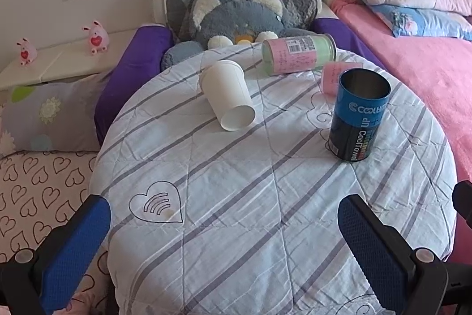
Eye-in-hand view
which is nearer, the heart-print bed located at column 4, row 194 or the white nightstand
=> The heart-print bed
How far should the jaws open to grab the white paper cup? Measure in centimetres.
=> 6.1 centimeters
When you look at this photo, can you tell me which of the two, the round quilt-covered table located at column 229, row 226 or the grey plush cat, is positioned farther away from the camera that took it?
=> The grey plush cat
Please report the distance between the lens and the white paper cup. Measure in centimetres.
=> 38.7 centimeters
